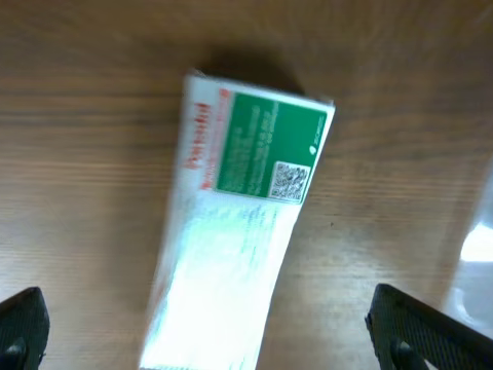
Q: Does the green label at x=275, y=128 lie left or right of the jaws?
A: Right.
Q: From the tips of the fingers, how far forward along the approach axis is the green label at x=275, y=128? Measure in mm. No need to be exact.
A: Approx. 41 mm.
Q: how far is the green label at x=275, y=128 off the gripper line vertically in the hand cam
Measure in mm. No need to be exact.
A: 39 mm up.
